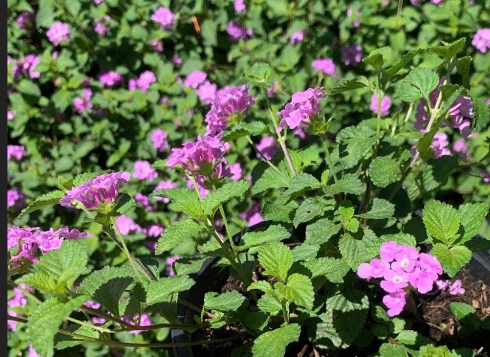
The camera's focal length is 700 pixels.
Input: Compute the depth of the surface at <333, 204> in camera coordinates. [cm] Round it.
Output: Somewhere near 34cm.
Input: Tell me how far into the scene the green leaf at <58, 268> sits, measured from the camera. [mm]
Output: Roughly 272mm.
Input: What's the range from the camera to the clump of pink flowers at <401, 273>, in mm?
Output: Depth: 266mm.
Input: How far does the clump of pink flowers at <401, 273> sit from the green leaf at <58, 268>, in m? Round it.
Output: Roughly 0.13m.
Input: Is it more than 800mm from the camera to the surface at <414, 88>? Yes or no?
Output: no
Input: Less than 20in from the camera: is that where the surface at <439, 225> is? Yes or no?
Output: yes
